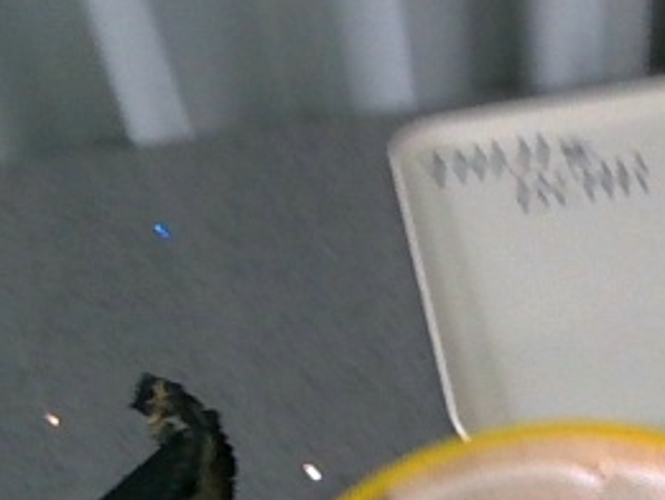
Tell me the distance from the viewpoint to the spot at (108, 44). 64.9 centimetres
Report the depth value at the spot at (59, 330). 56.4 centimetres
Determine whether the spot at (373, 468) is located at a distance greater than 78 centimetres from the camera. No
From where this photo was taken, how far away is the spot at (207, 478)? 9.2 centimetres
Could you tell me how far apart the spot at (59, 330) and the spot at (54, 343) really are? 1.1 centimetres
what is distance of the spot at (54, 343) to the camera 55.5 centimetres
